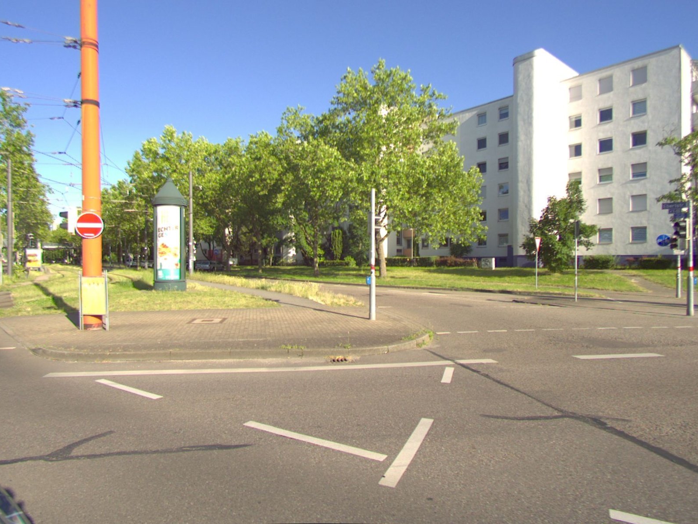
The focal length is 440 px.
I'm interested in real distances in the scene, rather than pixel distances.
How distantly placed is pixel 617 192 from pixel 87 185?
141 feet

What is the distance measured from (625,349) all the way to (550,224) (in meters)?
27.6

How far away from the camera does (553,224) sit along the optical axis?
1315 inches

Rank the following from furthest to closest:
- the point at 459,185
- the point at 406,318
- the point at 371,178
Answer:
the point at 459,185, the point at 371,178, the point at 406,318

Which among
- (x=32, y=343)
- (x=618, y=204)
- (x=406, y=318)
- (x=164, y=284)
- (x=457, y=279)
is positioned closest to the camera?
(x=32, y=343)

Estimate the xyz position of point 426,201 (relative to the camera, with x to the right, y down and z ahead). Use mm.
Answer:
(5909, -4508, 33761)

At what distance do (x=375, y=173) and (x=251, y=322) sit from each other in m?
18.4

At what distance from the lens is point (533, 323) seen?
11328mm

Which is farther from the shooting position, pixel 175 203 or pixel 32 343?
pixel 175 203

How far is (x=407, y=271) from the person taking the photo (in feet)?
147

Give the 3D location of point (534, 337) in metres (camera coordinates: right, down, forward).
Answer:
(3.78, 1.51, 9.16)

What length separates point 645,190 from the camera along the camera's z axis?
131 ft

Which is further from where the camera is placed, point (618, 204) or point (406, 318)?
point (618, 204)

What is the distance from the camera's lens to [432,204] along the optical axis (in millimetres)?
30412

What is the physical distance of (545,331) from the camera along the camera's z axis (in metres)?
9.99

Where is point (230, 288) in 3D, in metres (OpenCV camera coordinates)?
(-6.67, 1.45, 24.15)

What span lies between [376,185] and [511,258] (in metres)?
23.7

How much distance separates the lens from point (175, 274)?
20.2 meters

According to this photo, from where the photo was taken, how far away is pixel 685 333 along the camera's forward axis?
976 cm

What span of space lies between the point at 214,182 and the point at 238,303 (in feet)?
89.1

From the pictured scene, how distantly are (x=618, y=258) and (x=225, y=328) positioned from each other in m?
41.6

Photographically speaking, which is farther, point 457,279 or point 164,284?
point 457,279

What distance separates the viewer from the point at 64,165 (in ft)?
68.3
